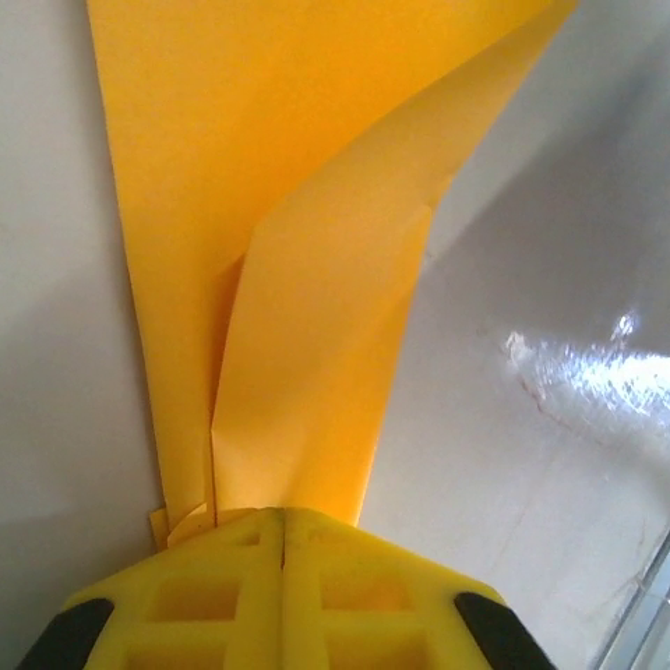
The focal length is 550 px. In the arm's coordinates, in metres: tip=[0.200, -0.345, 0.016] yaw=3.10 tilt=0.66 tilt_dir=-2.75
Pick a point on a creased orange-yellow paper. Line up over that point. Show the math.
Creased orange-yellow paper: pixel (291, 136)
Spot straight below the gripper: (278, 534)
Error right in the picture ≈ 0.000 m
Error up in the picture ≈ 0.065 m
Picture right, in the arm's axes = (cos(yaw), sin(yaw)) = (cos(3.10), sin(3.10)) = (-0.999, 0.042)
Picture up, in the arm's axes = (-sin(yaw), cos(yaw)) = (-0.042, -0.999)
Move = error right * picture right + error up * picture up = 0.000 * (-0.999, 0.042) + 0.065 * (-0.042, -0.999) = (-0.003, -0.065) m
New position = tip + move = (0.200, -0.345) + (-0.003, -0.065) = (0.197, -0.410) m
Distance to move = sqrt((-0.003)^2 + (-0.065)^2) = 0.065 m
Lined up already (within 0.02 m)? 0.065 >= 0.02, so no
